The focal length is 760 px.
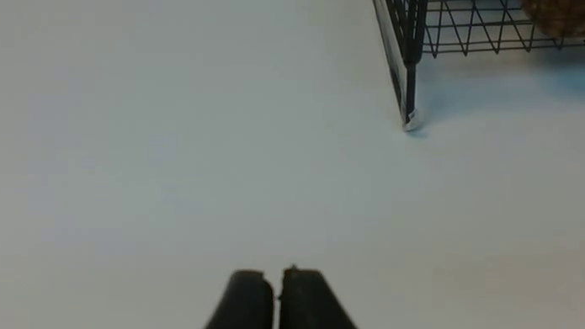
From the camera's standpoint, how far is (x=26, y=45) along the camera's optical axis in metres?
0.420

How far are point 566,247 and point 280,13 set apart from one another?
21.0 centimetres

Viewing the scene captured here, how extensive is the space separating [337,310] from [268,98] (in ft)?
0.934

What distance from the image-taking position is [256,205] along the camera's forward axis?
0.330 metres

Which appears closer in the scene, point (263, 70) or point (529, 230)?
point (529, 230)

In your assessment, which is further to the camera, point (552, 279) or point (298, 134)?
point (298, 134)

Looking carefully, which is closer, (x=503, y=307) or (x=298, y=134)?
(x=503, y=307)

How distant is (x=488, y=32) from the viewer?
0.415 metres

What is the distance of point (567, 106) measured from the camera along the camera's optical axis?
14.67 inches

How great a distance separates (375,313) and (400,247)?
0.111ft

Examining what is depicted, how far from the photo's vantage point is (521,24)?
1.367ft

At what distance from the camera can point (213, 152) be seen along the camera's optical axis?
35.4 centimetres

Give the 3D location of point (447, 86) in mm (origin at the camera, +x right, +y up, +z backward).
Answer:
(78, 40, -386)

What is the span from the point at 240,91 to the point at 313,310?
0.293 m

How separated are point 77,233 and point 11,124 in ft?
0.283

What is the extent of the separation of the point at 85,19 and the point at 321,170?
0.606 ft

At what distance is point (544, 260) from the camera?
1.003ft

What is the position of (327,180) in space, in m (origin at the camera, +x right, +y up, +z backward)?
(0.016, -0.007, -0.340)

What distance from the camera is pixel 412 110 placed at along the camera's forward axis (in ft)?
1.164

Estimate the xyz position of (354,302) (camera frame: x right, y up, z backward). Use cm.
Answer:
(2.4, -5.2, -29.2)

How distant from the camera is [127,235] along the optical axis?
1.044 ft
